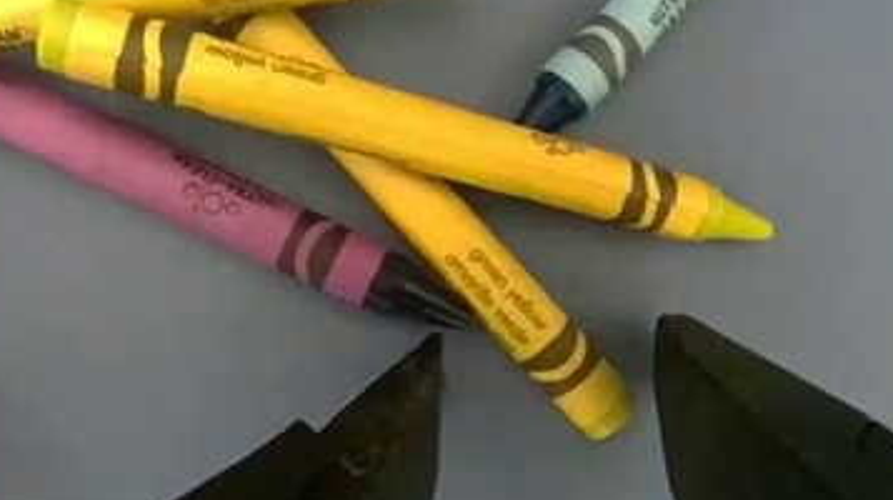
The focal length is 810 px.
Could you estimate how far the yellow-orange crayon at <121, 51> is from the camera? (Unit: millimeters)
It's roughly 85 mm from the lens.
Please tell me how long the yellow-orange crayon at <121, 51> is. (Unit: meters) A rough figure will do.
0.09 m.
